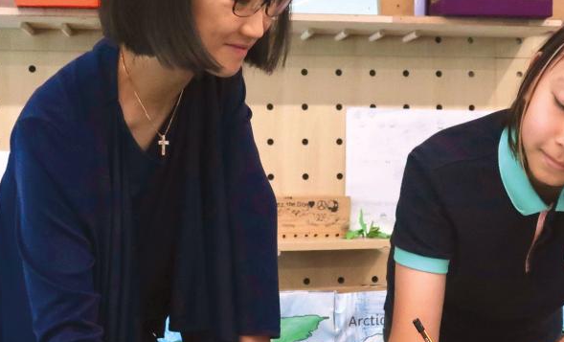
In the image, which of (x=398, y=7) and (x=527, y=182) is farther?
(x=398, y=7)

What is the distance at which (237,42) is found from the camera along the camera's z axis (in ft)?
3.26

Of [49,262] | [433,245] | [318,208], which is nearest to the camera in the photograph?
[49,262]

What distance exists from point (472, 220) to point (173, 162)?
0.42 metres

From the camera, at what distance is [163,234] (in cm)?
112

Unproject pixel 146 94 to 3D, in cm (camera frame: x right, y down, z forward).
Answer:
(-17, -10, 105)

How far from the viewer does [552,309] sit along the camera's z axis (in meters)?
1.27

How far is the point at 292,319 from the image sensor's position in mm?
1976

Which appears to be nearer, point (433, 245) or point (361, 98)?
point (433, 245)

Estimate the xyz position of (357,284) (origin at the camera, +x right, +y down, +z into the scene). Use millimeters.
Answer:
(193, 284, 2046)

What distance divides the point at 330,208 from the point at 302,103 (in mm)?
284

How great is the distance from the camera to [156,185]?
109cm

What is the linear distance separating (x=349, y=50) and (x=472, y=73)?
33cm

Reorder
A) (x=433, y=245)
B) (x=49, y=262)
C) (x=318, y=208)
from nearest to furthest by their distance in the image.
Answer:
(x=49, y=262) → (x=433, y=245) → (x=318, y=208)

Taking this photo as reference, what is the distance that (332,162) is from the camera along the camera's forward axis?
205 centimetres

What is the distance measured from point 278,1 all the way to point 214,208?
292 mm

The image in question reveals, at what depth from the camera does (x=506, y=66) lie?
2.07 m

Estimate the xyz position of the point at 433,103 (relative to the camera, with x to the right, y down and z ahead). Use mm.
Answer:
(392, -174, 2066)

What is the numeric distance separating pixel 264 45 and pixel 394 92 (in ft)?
3.21

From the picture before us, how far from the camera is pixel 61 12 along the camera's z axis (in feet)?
5.91

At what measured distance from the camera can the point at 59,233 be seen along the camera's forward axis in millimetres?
964

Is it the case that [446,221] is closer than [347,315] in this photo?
Yes

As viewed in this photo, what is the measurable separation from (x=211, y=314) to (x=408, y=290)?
27cm
